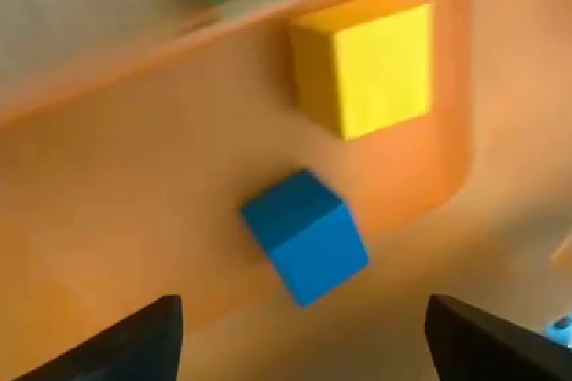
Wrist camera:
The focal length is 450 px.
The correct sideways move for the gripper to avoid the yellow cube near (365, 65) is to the left.
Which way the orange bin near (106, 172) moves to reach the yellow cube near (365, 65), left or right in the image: right.
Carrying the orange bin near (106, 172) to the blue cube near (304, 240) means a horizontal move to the right in the frame.
